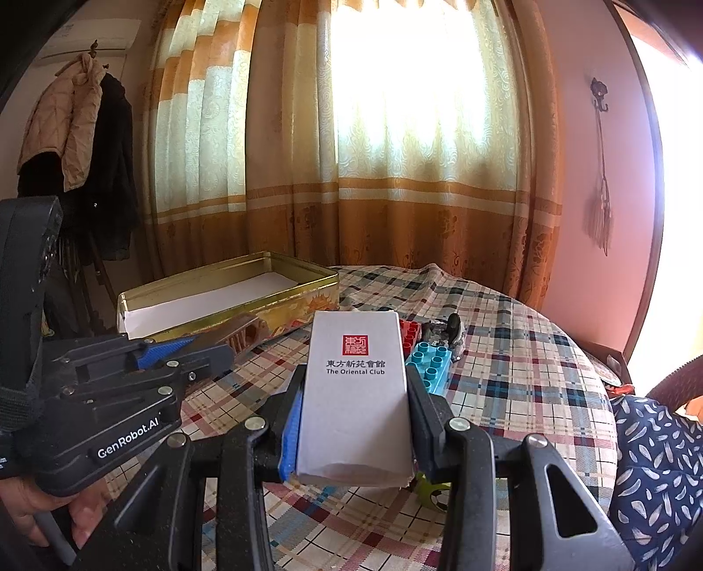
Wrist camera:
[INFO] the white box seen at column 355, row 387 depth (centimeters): 10
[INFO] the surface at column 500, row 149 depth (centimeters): 54
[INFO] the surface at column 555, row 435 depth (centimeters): 14
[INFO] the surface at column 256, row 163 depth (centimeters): 73
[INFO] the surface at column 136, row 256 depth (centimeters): 132
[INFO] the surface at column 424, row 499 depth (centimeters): 12
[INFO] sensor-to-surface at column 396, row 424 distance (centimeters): 9
